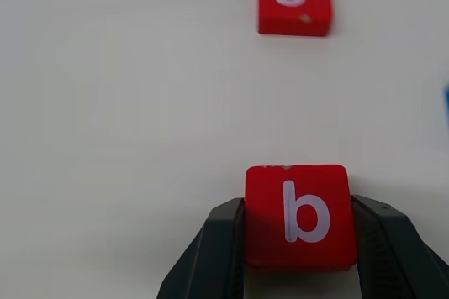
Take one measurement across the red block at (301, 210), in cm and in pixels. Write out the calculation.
Actual size ≈ 3.0 cm
Opposite edges: (301, 165), (301, 270)
Apparent size = 270 - 165 = 105 px
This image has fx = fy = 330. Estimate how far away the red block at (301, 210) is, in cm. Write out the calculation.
Distance = focal length · actual size / apparent size = 330 · 3.0 / 105 = 9.4 cm
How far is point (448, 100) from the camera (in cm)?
13.0
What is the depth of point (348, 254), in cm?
8.9
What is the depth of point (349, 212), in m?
0.093
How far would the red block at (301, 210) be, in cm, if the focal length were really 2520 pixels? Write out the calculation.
Distance = focal length · actual size / apparent size = 2520 · 3.0 / 105 = 72.0 cm
